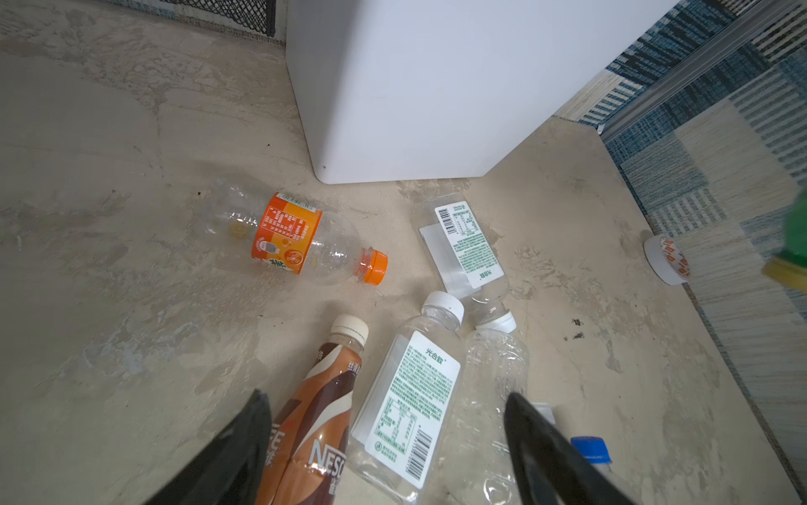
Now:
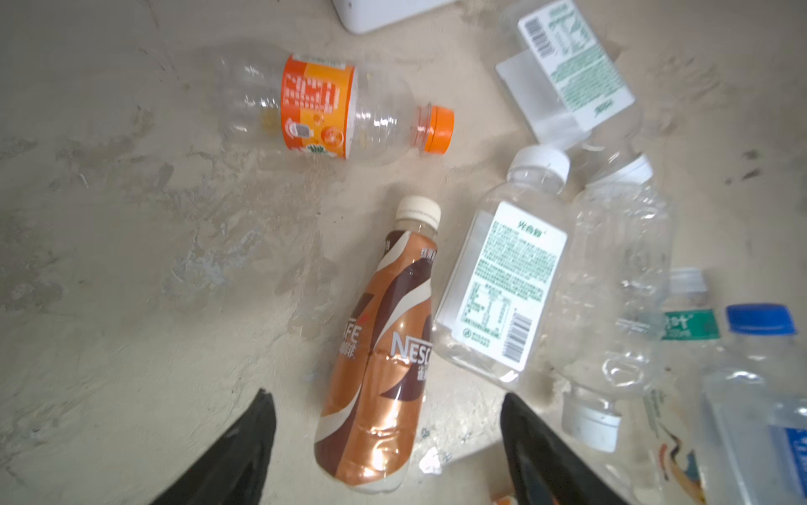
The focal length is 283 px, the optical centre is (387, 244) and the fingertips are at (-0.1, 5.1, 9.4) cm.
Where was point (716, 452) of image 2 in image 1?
out of view
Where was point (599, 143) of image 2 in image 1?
[484, 297]
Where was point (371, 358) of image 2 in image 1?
[290, 465]
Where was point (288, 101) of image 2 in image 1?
[265, 225]
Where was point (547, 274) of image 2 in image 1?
[445, 396]
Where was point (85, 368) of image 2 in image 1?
out of view
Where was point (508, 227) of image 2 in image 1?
[419, 352]
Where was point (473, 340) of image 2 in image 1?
[383, 453]
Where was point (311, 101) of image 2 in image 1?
[284, 229]
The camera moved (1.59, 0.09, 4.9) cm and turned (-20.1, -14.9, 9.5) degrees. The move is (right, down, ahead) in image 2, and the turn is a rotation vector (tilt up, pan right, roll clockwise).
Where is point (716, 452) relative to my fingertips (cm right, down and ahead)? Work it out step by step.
Same point in image 1: out of view, so can't triangulate
Depth by eye: about 17.4 cm
Right of the camera: about 20.3 cm
Down from the camera: about 12.0 cm
From the fingertips = (right, down, depth) - fingertips = (20.3, 12.0, 17.4) - (-0.1, 5.1, 9.4) = (20.4, 6.9, 8.0) cm
Between the fingers? no
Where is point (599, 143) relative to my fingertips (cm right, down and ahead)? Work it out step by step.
Same point in image 1: (484, 297)
Lens distortion: small, but non-square pixels can throw off triangulation
Depth by eye: about 20.3 cm
Right of the camera: about 15.3 cm
Down from the camera: about -6.8 cm
From the fingertips = (right, down, depth) - fingertips = (15.3, -6.8, 20.3) - (-0.1, 5.1, 9.4) = (15.4, -11.9, 10.9) cm
Between the fingers? no
